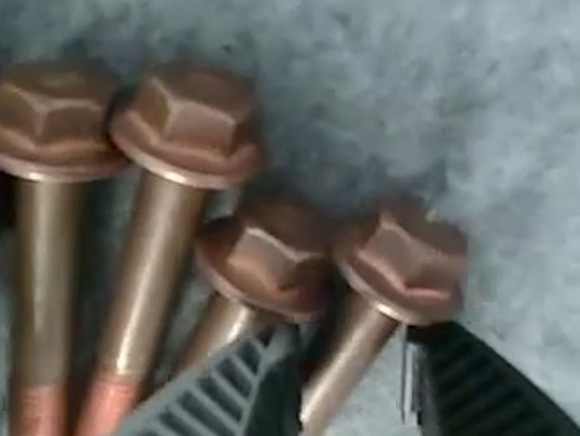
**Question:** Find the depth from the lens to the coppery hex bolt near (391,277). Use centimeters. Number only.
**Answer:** 11.2

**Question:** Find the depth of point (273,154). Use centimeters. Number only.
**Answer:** 11.9

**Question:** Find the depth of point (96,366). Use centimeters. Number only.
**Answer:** 12.9

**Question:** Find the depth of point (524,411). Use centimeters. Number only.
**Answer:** 9.7

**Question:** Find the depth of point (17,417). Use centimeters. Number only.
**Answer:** 13.5

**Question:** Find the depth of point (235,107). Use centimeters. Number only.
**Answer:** 10.8

